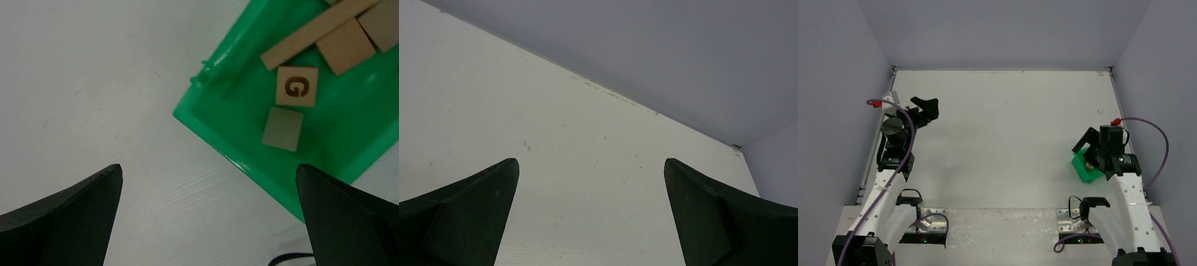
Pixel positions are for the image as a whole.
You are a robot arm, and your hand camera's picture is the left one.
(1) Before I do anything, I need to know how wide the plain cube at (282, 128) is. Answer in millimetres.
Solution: Somewhere near 29 millimeters.
